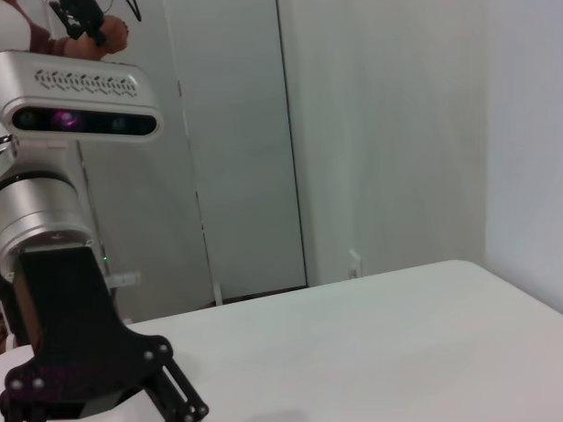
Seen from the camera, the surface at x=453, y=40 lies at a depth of 95.2 cm.
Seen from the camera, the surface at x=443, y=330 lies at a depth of 58.9 cm.
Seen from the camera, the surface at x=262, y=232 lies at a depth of 203.6 cm.
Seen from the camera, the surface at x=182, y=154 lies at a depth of 190.6 cm.
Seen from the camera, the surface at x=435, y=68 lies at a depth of 101.7 cm.
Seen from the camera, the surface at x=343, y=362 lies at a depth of 54.6 cm.
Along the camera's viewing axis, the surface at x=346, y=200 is 155.9 cm out.
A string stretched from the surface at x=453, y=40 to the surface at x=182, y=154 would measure 114.9 cm.
